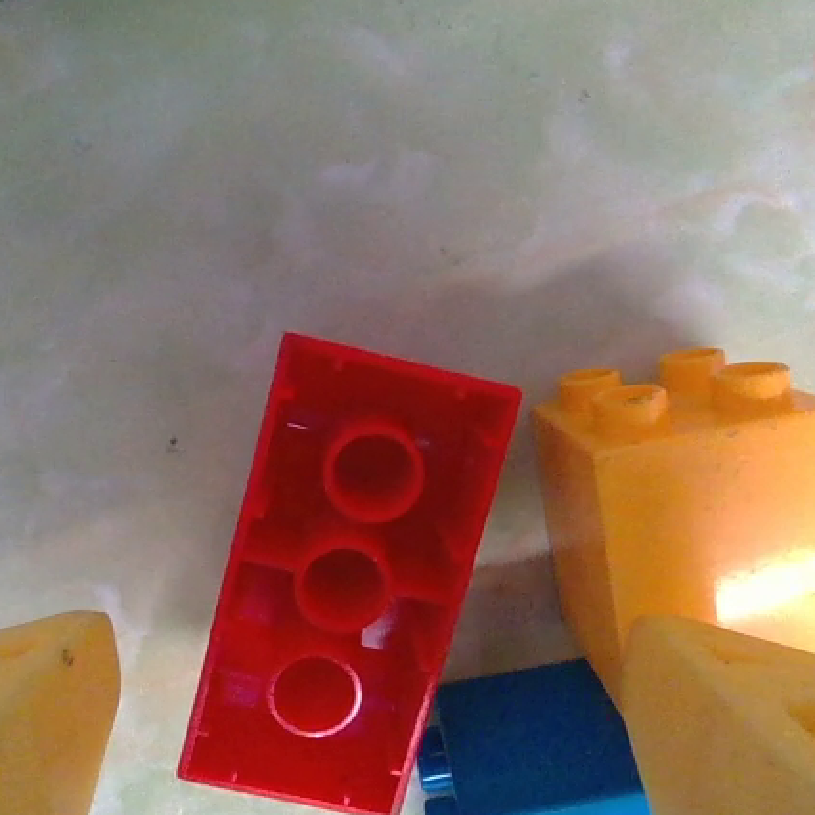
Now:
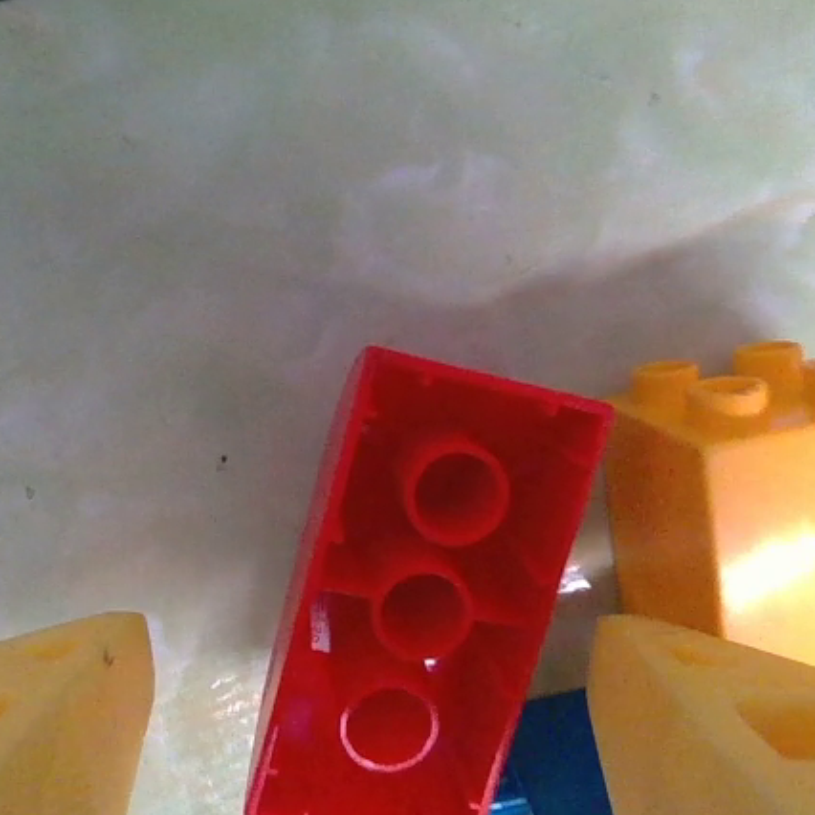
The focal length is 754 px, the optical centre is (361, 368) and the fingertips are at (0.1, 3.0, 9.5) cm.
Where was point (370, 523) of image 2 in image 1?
[292, 499]
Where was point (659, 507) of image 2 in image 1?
[571, 506]
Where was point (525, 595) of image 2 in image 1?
[444, 572]
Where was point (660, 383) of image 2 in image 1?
[582, 391]
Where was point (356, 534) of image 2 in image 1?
[278, 510]
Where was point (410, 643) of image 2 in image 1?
[332, 615]
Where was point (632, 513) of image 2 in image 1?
[556, 510]
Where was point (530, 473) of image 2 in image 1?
[445, 455]
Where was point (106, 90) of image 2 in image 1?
[59, 96]
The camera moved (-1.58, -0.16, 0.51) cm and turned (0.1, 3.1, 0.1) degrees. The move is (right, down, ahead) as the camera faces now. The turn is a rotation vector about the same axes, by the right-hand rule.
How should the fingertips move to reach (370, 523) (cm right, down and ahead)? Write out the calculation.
Match in image 1: (292, 499)
Lens distortion: small
Without the rotation = (292, 499) rotated by (-0.1, -3.1, -0.1) degrees = (251, 501)
Shift in x = 251 - 370 = -119 px
Pixels from centre = 251 - 361 = -110 px
Depth = (focal length * move right - pixels from centre * move ahead) / shift = (754 * (-1.58) - (-110) * 0.51) / (-119) = (-1191.32 - (-56.1)) / (-119) = -1135.22 / (-119) = 9.5 cm
Right of the camera = (x - centre x) * depth / focal length = (370 - 361) * 9.5 / 754 = 0.1 cm
Down from the camera = (y - centre y) * depth / focal length = (523 - 368) * 9.5 / 754 = 2.0 cm
Offset = (right, down, depth) - fingertips = (0.1, 2.0, 9.5) - (0.1, 3.0, 9.5) = (0.0, -1.0, 0.0) cm
Between the fingers? yes
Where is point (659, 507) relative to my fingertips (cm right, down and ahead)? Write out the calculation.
Match in image 1: (571, 506)
Lens distortion: small
Without the rotation = (571, 506) rotated by (-0.1, -3.1, -0.1) degrees = (528, 505)
Shift in x = 528 - 659 = -131 px
Pixels from centre = 528 - 361 = 167 px
Depth = (focal length * move right - pixels from centre * move ahead) / shift = (754 * (-1.58) - 167 * 0.51) / (-131) = (-1191.32 - 85.17) / (-131) = -1276.49 / (-131) = 9.7 cm
Right of the camera = (x - centre x) * depth / focal length = (659 - 361) * 9.7 / 754 = 3.8 cm
Down from the camera = (y - centre y) * depth / focal length = (507 - 368) * 9.7 / 754 = 1.8 cm
Offset = (right, down, depth) - fingertips = (3.8, 1.8, 9.7) - (0.1, 3.0, 9.5) = (3.7, -1.2, 0.2) cm
Between the fingers? maybe
